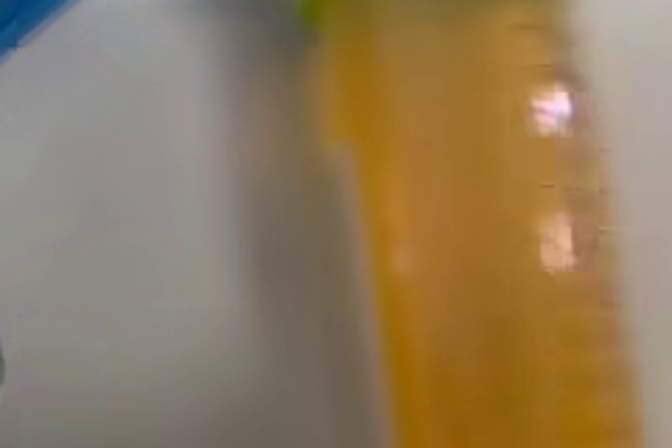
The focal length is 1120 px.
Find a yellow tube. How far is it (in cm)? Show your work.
Pixel: (457, 110)
Endpoints: (395, 440), (637, 407)
Span in pixels = √((637 − 395)² + (440 − 407)²) = 244 px
True span ≈ 2.7 cm
Depth = focal length × true span / span in pixels = 1120 × 2.7 / 244 = 12.4 cm
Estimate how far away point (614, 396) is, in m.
0.123
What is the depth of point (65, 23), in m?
0.153
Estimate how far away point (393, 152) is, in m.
0.127
